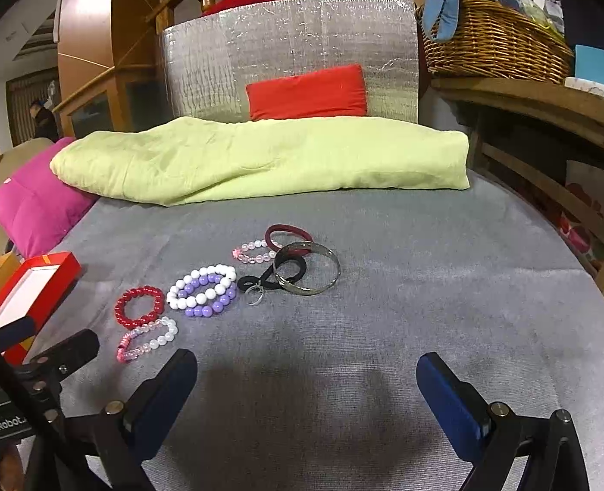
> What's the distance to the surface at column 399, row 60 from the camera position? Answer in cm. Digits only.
71.1
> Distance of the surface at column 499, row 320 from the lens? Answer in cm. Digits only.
17.7
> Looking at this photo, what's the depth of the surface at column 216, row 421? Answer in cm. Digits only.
13.2
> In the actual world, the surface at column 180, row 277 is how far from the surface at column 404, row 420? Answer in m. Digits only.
0.246
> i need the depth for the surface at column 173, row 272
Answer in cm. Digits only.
27.1
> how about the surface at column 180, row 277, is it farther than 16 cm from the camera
yes
